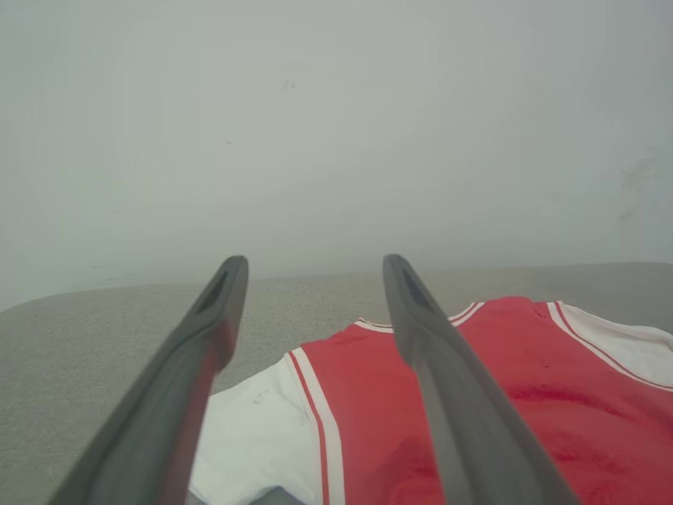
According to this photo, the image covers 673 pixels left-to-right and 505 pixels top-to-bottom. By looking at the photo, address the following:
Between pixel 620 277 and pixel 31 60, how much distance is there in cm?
93.3

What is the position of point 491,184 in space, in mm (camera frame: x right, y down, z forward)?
(304, -134, 677)

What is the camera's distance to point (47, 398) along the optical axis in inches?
10.98

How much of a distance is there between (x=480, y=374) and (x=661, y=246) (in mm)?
1088

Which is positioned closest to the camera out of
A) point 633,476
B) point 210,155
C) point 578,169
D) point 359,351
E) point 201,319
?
point 201,319

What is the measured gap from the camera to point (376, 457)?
0.224m

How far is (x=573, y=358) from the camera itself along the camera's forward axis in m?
0.329

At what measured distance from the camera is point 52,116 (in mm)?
502

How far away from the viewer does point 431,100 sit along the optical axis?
0.588m

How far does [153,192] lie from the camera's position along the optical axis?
57.9cm

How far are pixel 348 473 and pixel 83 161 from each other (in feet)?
1.977

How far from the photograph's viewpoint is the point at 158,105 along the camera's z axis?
521mm

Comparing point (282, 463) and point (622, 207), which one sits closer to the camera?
point (282, 463)

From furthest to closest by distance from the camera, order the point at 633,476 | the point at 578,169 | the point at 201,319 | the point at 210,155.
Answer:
the point at 578,169
the point at 210,155
the point at 633,476
the point at 201,319

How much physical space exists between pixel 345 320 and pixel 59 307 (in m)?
0.356

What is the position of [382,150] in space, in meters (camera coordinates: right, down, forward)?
(0.081, -0.182, 0.611)

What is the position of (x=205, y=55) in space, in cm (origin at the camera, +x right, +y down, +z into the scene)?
(-19.8, -29.8, 50.3)

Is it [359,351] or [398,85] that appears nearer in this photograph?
[359,351]

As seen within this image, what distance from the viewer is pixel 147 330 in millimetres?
365

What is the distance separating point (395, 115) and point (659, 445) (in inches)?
20.76

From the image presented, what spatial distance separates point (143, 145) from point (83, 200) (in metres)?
0.148

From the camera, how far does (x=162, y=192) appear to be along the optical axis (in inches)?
22.89
